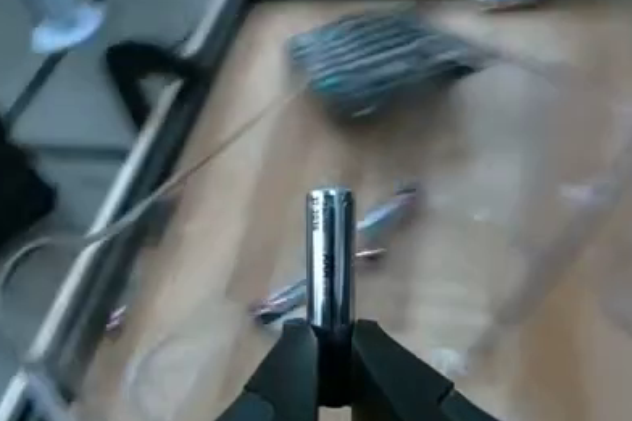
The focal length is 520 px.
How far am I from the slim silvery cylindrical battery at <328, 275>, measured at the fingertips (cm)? Looks like 1.9 cm.
